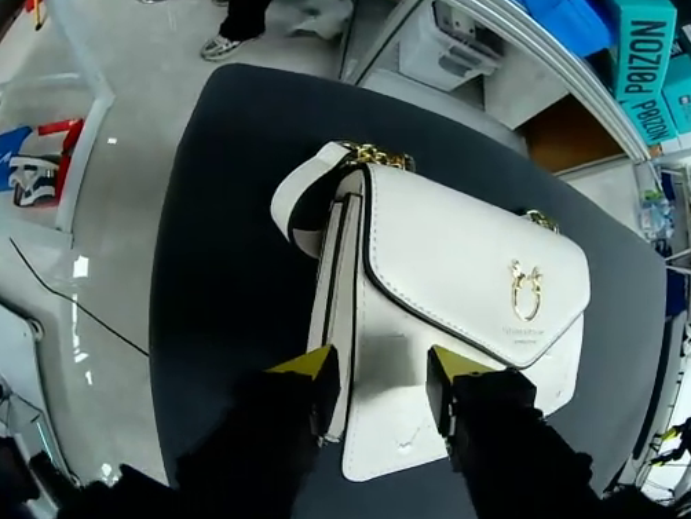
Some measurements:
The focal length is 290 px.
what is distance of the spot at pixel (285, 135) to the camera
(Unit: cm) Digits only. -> 16.2
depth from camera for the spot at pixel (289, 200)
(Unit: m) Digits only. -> 0.140
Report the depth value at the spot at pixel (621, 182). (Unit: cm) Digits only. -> 204.8
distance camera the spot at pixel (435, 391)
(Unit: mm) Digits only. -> 93
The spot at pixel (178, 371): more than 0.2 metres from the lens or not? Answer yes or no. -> no
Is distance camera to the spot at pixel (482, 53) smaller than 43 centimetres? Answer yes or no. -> no
